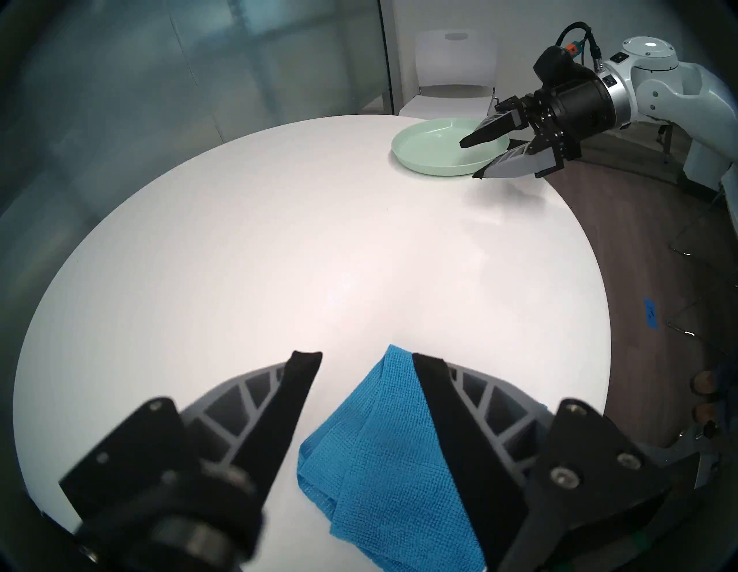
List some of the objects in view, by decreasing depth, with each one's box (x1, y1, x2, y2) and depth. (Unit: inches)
1. white plastic chair: [399, 30, 497, 121]; 53.3 in
2. light green plate: [391, 118, 509, 176]; 18.1 in
3. blue cloth: [297, 346, 485, 572]; 6.4 in

